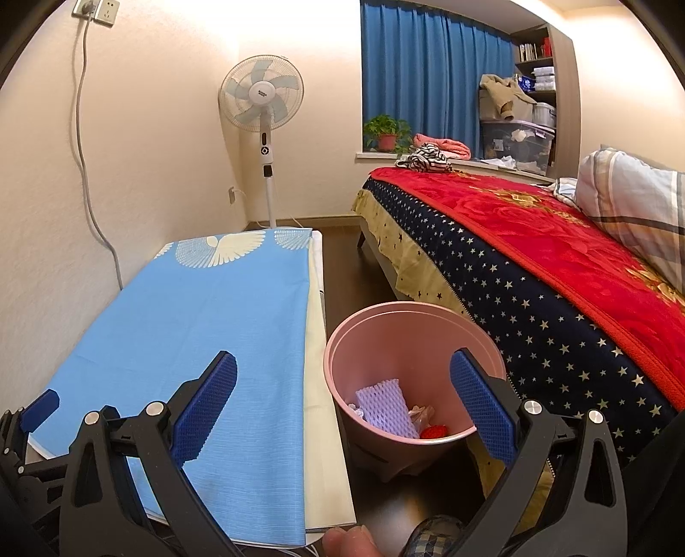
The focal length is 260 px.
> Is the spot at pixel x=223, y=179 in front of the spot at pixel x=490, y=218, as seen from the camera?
no
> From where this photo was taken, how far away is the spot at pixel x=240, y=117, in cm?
109.9 centimeters
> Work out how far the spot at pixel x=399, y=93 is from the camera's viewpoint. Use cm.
184.5 centimeters
